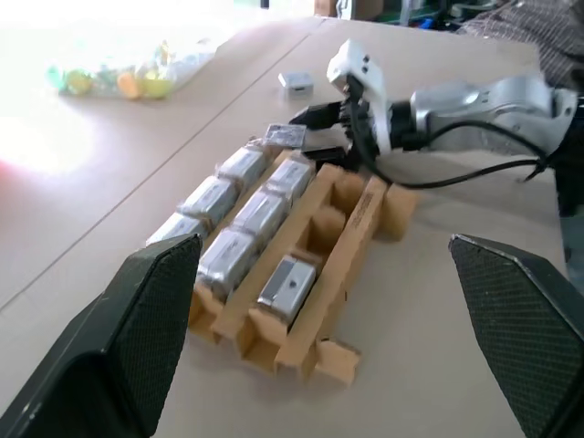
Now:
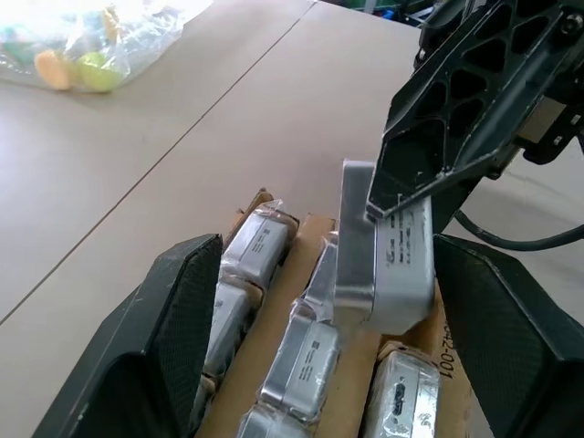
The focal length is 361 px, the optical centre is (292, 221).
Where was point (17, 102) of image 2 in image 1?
[108, 108]
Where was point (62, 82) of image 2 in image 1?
[134, 92]
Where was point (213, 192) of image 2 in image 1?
[227, 149]
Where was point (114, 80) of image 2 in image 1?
[166, 87]
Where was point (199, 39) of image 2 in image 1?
[229, 57]
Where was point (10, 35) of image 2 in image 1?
[103, 67]
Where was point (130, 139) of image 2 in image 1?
[177, 123]
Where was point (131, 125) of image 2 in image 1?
[178, 115]
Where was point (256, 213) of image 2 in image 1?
[244, 147]
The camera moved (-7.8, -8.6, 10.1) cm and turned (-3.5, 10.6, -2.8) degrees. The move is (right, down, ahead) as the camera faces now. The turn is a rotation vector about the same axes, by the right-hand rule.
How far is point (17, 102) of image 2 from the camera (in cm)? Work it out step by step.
In image 1: (108, 108)
Lens distortion: small
With the camera's turn undone = (108, 108) rotated by (3.5, -10.6, 2.8) degrees = (15, 55)
Disparity in y = 55 − 102 = -47 px
Pixels from centre = 55 − 221 = -166 px
Depth = (focal length × move down − pixels from centre × move ahead) ÷ disparity = (361 × (-8.6) − (-166) × 10.1) ÷ (-47) = (-3104.6 − (-1676.6)) ÷ (-47) = -1428 ÷ (-47) = 30.4 cm
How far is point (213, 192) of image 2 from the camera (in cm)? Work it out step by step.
In image 1: (227, 149)
Lens distortion: small
With the camera's turn undone = (227, 149) rotated by (3.5, -10.6, 2.8) degrees = (158, 116)
Disparity in y = 116 − 192 = -76 px
Pixels from centre = 116 − 221 = -105 px
Depth = (focal length × move down − pixels from centre × move ahead) ÷ disparity = (361 × (-8.6) − (-105) × 10.1) ÷ (-76) = (-3104.6 − (-1060.5)) ÷ (-76) = -2044.1 ÷ (-76) = 26.9 cm
